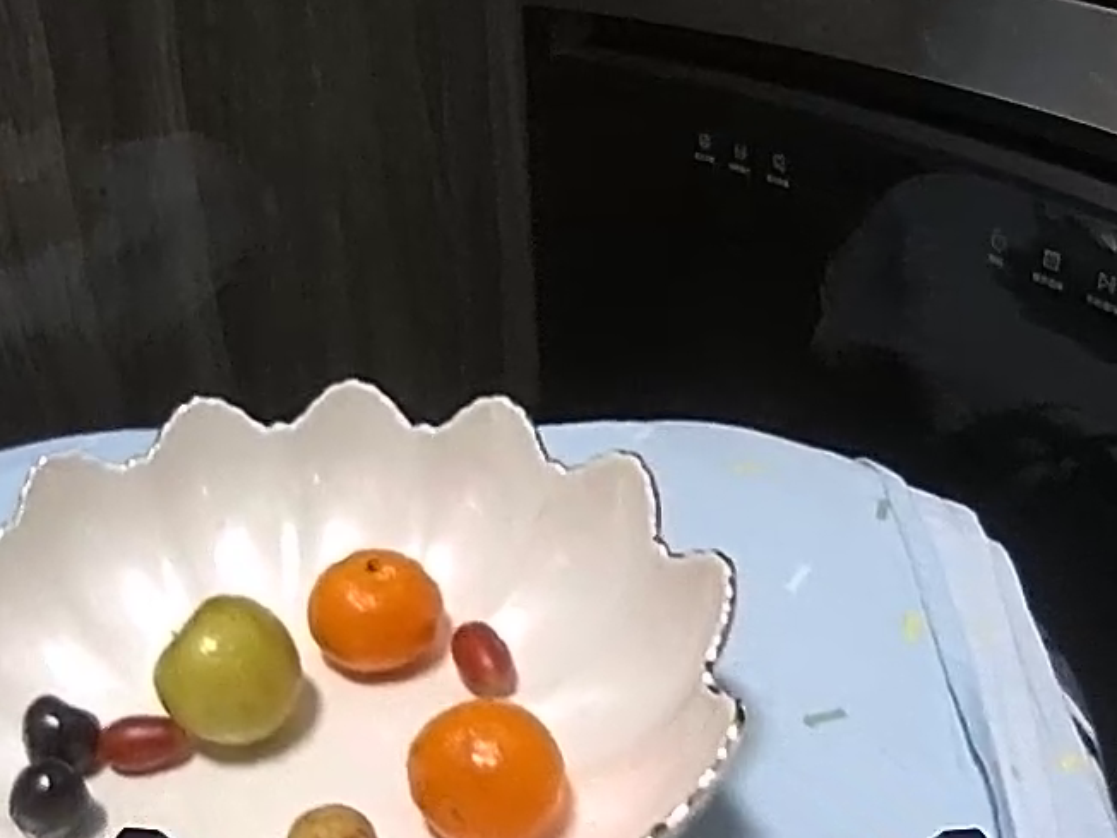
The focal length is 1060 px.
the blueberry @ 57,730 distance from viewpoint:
0.318m
